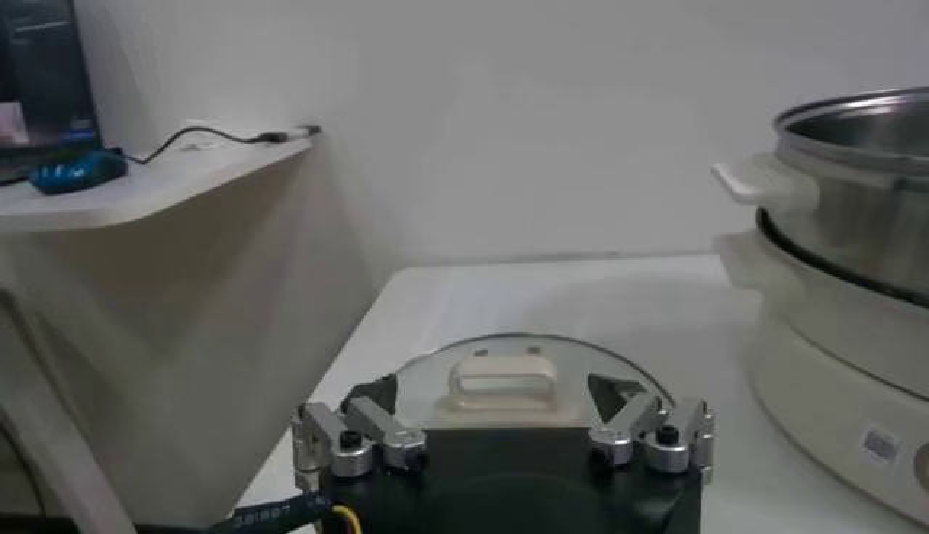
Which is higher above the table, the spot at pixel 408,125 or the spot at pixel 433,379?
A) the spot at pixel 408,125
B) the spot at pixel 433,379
A) the spot at pixel 408,125

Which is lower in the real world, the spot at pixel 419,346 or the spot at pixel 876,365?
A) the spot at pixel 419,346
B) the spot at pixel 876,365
A) the spot at pixel 419,346

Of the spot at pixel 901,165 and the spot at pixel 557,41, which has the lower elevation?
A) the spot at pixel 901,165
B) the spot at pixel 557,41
A) the spot at pixel 901,165

